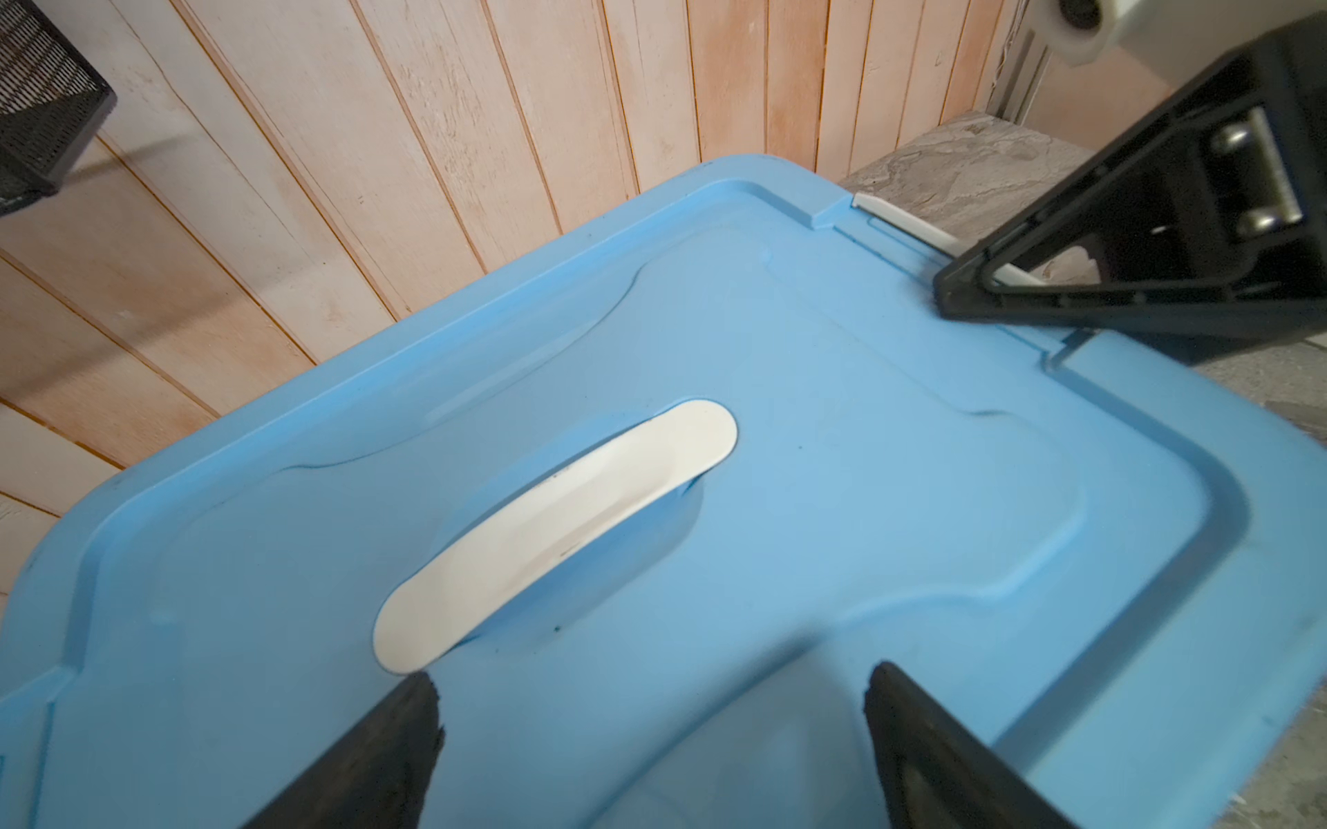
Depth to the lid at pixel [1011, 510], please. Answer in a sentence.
The camera sees the lid at pixel [1011, 510] at a depth of 11.5 centimeters.

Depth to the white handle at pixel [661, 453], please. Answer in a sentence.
The camera sees the white handle at pixel [661, 453] at a depth of 13.9 centimeters.

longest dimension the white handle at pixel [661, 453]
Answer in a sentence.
Taking its longest dimension, the white handle at pixel [661, 453] measures about 11.5 centimeters.

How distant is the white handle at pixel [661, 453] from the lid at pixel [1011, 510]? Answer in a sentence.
Between the lid at pixel [1011, 510] and the white handle at pixel [661, 453], the distance is 9.1 centimeters.

